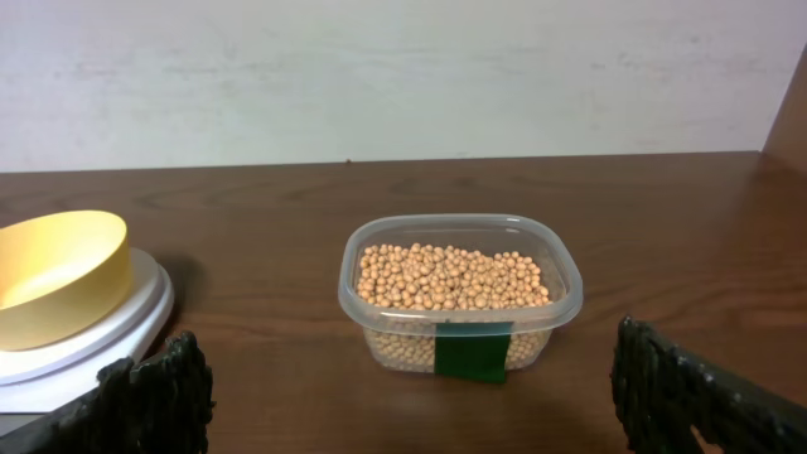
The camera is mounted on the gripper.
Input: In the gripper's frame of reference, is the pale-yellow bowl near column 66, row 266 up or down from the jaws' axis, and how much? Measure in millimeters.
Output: 97 millimeters down
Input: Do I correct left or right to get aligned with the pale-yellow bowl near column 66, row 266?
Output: left
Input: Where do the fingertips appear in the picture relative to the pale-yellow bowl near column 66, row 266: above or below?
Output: below
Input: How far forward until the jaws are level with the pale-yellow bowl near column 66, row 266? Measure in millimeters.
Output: 212 millimeters
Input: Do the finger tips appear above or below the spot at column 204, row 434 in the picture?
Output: above
